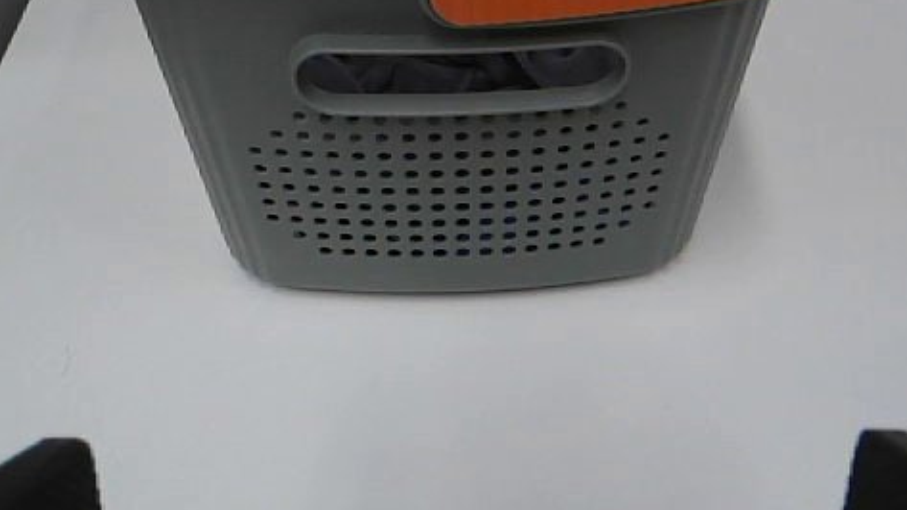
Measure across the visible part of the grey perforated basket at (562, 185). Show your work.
Real size ≈ 23.8 cm
Edges: (145, 24), (701, 192)
Size in pixels = √((701 - 145)² + (192 - 24)²) = 581 px
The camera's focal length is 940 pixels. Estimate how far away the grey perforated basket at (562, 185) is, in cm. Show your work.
Depth = focal length · real size / size in pixels = 940 · 23.8 / 581 = 38.5 cm
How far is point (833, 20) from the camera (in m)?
0.60
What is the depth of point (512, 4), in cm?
30.7
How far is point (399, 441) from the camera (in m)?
0.41
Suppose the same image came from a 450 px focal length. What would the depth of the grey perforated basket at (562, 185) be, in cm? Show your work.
Depth = focal length · real size / size in pixels = 450 · 23.8 / 581 = 18.4 cm
